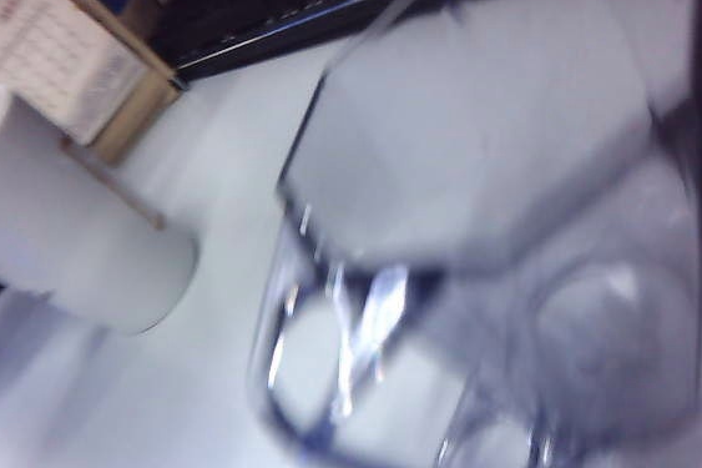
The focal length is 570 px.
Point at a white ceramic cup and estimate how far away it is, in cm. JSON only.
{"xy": [15, 206], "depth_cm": 24.6}
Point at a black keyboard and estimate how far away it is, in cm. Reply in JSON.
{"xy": [211, 31], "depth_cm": 42.5}
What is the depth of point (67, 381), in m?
0.343
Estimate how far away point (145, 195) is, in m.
0.417
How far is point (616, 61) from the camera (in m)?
0.219
